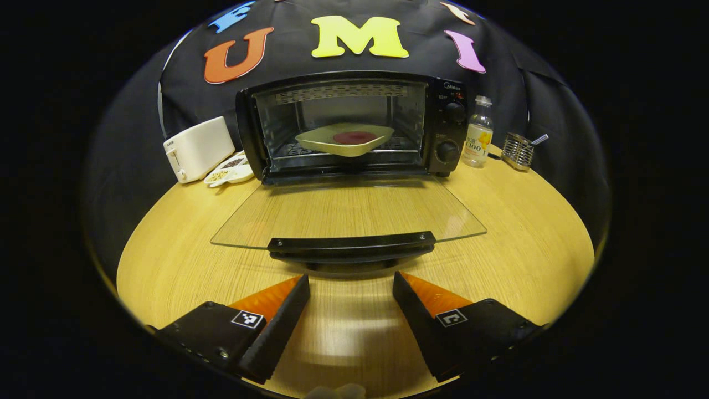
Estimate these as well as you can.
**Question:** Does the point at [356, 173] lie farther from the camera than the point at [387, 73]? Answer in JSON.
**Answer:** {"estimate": true}

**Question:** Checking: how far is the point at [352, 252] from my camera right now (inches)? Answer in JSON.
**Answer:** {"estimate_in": 4.8}

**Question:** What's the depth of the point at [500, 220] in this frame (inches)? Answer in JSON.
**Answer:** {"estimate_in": 7.0}

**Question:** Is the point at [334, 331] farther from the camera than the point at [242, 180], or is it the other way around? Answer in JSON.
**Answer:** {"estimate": "point at [242, 180]"}

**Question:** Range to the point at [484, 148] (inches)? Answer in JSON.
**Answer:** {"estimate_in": 10.4}

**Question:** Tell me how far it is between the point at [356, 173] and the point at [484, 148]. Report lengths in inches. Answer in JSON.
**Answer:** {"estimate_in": 10.5}

